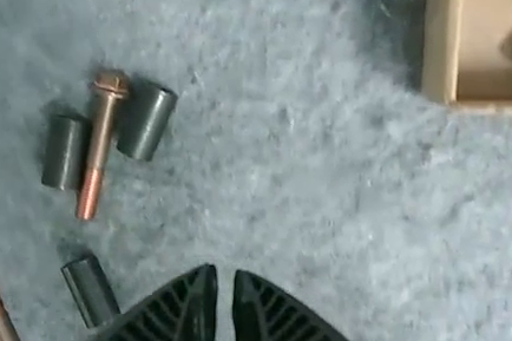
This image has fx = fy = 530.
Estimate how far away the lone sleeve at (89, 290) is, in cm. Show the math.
Real size ≈ 1.8 cm
Opposite edges: (74, 297), (108, 282)
Apparent size = √((108 − 74)² + (297 − 282)²) = 37 px
Depth = focal length × real size ÷ apparent size = 530 × 1.8 ÷ 37 = 25.8 cm
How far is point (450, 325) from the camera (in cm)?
25.1
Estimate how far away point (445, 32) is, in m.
0.189
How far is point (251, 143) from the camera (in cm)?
24.9
